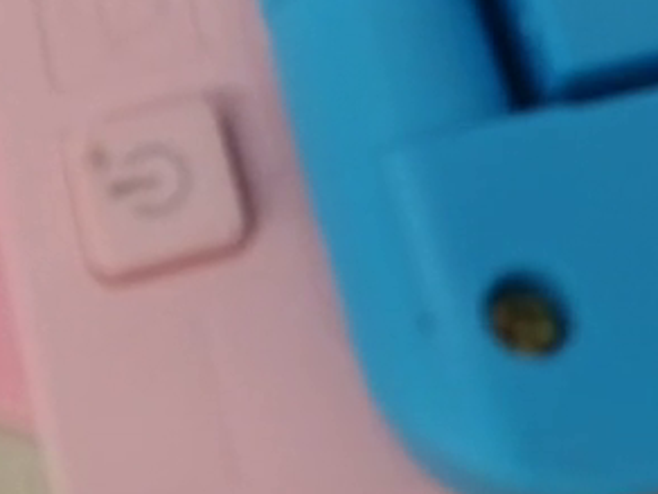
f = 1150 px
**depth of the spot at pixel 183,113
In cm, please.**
8.6 cm.

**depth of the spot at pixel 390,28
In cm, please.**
7.4 cm.

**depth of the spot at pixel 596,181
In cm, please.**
7.0 cm.

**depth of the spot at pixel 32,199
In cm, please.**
8.7 cm.

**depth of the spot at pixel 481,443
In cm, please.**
6.6 cm.

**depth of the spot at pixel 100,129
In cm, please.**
8.7 cm.

